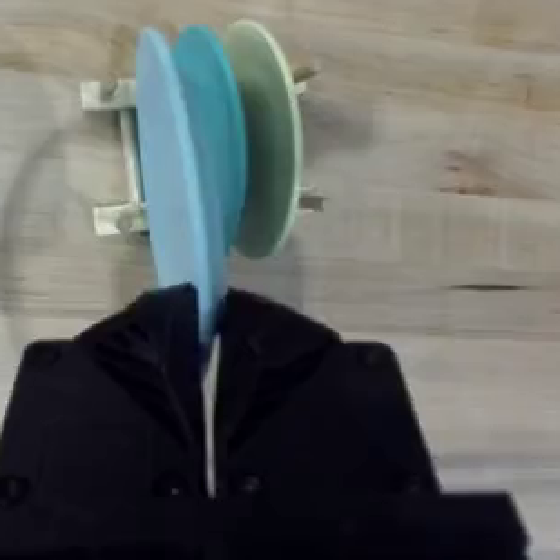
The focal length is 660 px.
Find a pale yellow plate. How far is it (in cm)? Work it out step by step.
Pixel: (267, 127)
Opposite edges: (262, 25), (274, 251)
Size in the image = sqrt((274 - 262)**2 + (251 - 25)**2) = 226 px
Real size ~ 9.9 cm
Depth = focal length * real size / size in the image = 660 * 9.9 / 226 = 28.9 cm
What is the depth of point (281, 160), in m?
0.28
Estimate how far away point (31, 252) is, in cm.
37.4
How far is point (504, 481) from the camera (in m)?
0.44
